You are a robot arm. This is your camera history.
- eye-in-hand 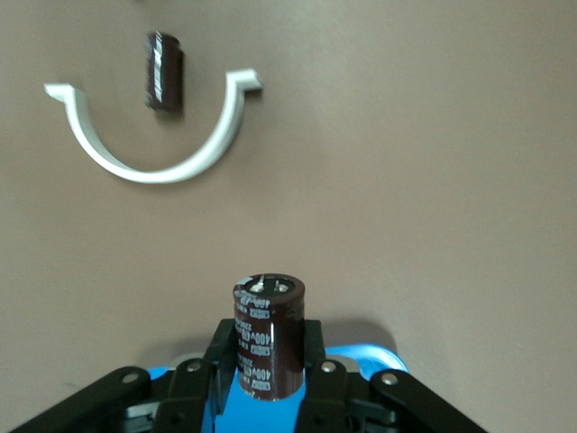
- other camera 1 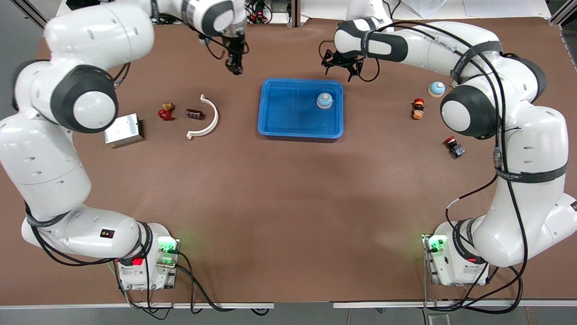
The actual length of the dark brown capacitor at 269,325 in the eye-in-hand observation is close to 5.1 cm.
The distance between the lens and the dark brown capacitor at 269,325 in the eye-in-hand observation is 13.6 cm.
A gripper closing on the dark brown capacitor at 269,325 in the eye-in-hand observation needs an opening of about 2.7 cm.
